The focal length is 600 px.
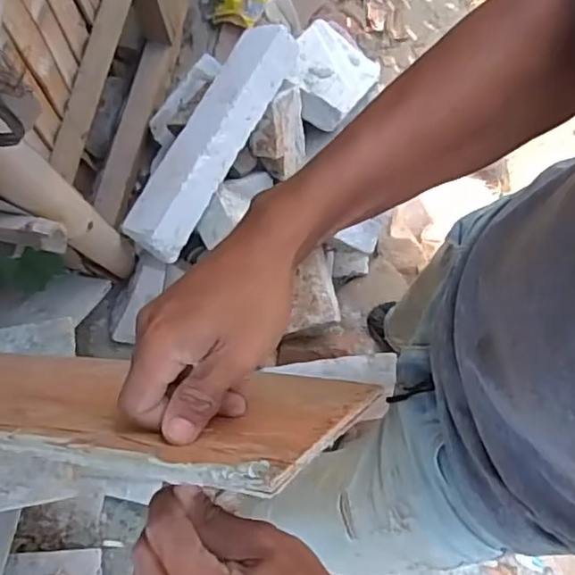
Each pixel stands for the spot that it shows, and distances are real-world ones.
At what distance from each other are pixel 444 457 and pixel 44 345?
0.563 meters

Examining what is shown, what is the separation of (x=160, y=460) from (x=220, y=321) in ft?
0.260

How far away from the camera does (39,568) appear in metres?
0.991

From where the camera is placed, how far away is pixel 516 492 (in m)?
0.442

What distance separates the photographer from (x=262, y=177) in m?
1.336

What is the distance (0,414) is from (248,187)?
37.27 inches

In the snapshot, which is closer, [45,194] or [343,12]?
[45,194]

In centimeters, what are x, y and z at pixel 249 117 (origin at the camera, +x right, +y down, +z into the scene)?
(-7.2, -32.4, 114.4)

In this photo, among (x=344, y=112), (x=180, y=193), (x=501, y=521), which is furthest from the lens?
(x=344, y=112)

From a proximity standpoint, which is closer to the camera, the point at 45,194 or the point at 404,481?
the point at 404,481

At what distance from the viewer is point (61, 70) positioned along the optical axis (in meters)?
0.859

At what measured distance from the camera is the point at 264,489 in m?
0.291

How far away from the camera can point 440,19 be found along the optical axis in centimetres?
168.7

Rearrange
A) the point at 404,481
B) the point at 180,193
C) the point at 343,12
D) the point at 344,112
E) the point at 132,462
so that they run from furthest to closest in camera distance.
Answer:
the point at 343,12 > the point at 344,112 > the point at 180,193 > the point at 404,481 > the point at 132,462

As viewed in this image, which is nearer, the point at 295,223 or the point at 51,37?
the point at 295,223

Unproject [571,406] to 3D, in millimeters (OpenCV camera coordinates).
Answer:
(154, 65, 326)

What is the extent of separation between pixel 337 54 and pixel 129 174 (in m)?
0.544

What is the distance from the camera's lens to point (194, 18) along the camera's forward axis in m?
1.546

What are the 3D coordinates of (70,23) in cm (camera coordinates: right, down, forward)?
(-31.2, -37.9, 86.3)

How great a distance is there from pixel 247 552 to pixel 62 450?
0.391 feet

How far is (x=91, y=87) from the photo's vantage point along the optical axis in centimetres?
94.2

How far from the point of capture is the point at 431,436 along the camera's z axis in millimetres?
533

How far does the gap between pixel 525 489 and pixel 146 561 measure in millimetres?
271
